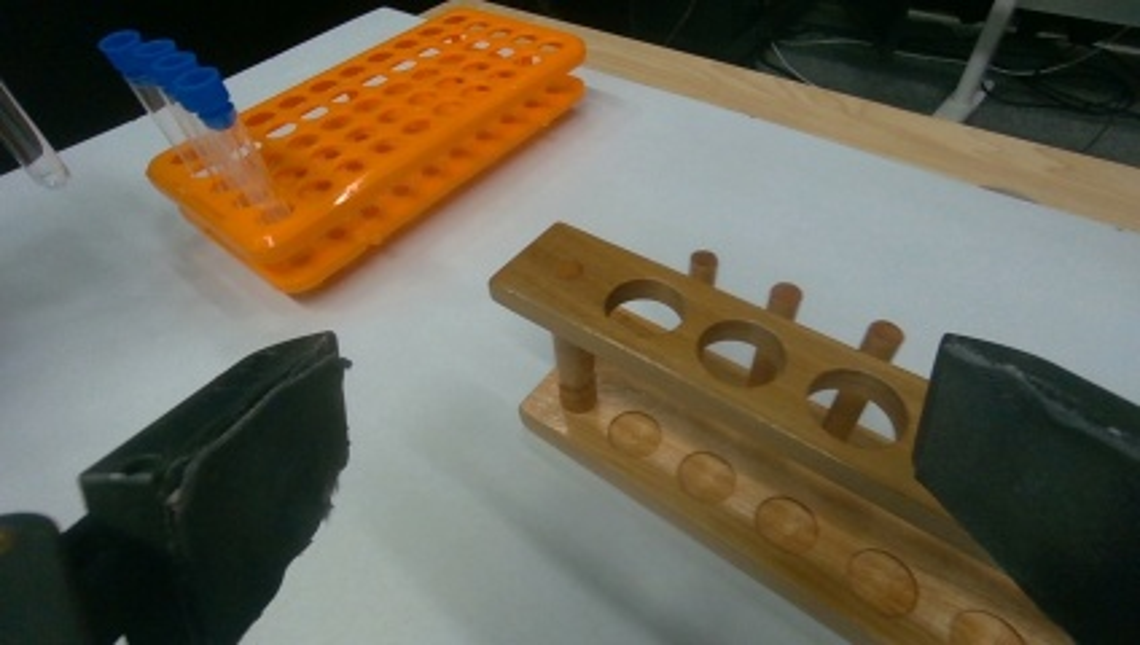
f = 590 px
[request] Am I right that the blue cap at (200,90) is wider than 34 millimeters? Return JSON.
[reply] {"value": false}
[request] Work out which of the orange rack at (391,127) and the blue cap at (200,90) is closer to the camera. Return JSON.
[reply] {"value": "blue cap"}
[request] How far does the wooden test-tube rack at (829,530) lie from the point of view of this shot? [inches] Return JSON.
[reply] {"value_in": 7.4}
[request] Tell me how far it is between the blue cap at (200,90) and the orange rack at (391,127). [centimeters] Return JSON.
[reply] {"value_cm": 10.9}
